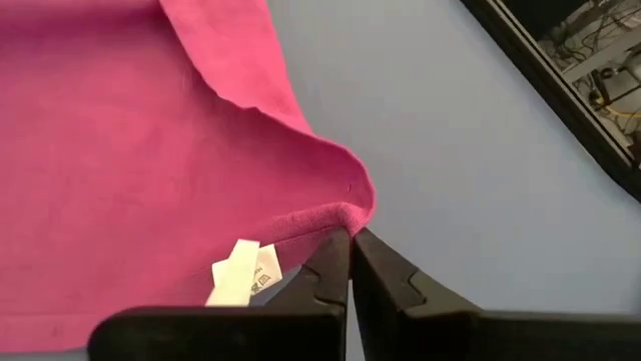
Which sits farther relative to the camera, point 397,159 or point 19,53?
point 397,159

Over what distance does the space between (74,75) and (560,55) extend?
3.03 meters

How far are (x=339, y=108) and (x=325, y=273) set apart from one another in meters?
0.19

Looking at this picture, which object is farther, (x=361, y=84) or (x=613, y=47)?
(x=613, y=47)

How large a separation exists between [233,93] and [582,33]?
3.01 meters

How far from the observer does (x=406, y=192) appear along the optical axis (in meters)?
0.24

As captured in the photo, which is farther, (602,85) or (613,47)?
(602,85)

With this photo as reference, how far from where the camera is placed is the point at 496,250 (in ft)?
0.82

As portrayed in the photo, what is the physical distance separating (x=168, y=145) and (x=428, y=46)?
24.7cm

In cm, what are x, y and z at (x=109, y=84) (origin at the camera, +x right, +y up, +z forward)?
(-12.2, 5.6, 18.6)

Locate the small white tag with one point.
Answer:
(243, 271)

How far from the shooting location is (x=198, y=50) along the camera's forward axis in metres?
0.20

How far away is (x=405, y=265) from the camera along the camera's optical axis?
0.08 m

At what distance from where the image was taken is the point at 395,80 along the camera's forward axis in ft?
0.90

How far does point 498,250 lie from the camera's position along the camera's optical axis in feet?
0.82

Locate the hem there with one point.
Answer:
(347, 216)

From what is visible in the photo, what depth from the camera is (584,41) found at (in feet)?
7.53

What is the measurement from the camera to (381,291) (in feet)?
0.23

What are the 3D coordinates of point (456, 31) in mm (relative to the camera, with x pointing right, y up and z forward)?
(136, 154, 332)
